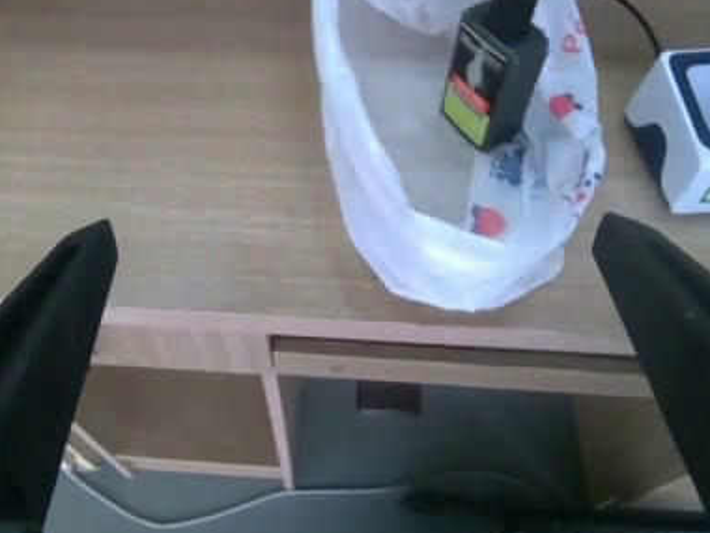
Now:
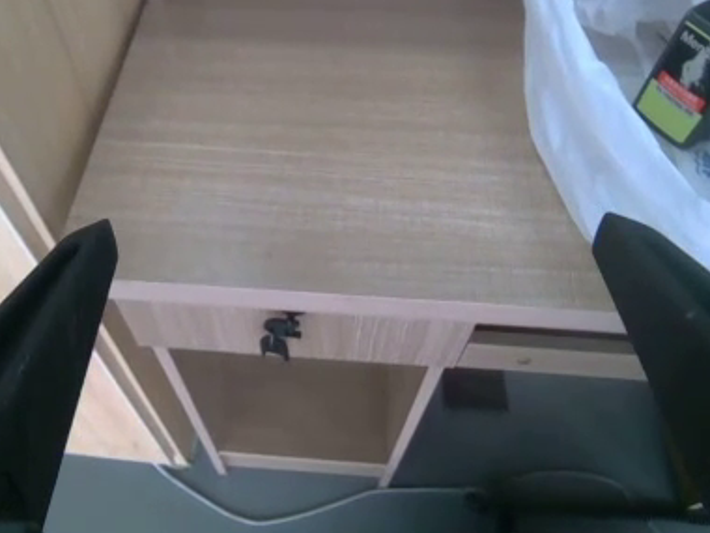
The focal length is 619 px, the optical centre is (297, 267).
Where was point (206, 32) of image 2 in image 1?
[29, 40]
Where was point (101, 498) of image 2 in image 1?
hidden
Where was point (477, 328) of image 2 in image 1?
[272, 338]
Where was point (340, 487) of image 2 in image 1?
[245, 489]
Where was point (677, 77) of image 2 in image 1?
[465, 79]
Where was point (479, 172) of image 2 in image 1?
[271, 179]
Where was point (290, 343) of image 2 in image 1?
[96, 351]
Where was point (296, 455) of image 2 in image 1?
[192, 458]
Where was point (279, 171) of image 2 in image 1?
[70, 180]
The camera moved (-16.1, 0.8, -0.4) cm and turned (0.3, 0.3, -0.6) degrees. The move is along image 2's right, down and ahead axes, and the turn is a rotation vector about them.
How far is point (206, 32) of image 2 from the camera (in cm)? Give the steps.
In image 1: (29, 40)
Lens distortion: small
Corrected for the turn = (29, 40) rotated by (-0.3, -0.3, 0.6) degrees = (28, 40)
Disparity in x = 28 - 206 = -178 px
Pixels from centre = 28 - 297 = -269 px
Depth = (focal length * move right - pixels from centre * move ahead) / disparity = (619 * (-16.1) - (-269) * (-0.4)) / (-178) = (-9965.9 - 107.6) / (-178) = -10073.5 / (-178) = 56.6 cm
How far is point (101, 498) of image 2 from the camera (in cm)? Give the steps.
In image 1: hidden, so can't triangulate
Depth by eye ~ 100.8 cm
